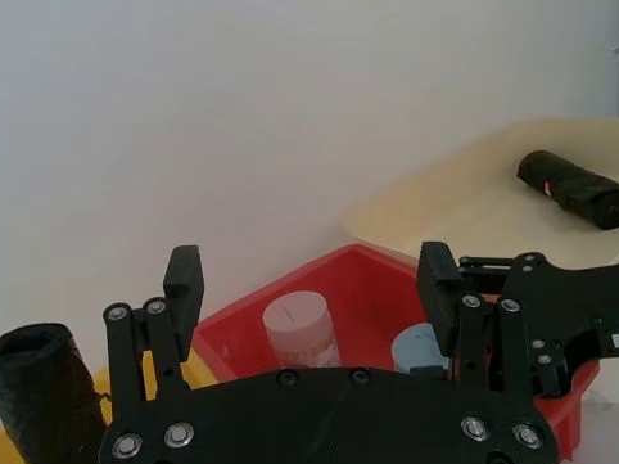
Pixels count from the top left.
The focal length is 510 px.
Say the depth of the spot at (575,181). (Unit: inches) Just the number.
22.0
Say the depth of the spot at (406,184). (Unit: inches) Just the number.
23.5
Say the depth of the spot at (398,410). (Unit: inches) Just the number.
4.4
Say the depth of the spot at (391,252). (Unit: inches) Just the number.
18.3
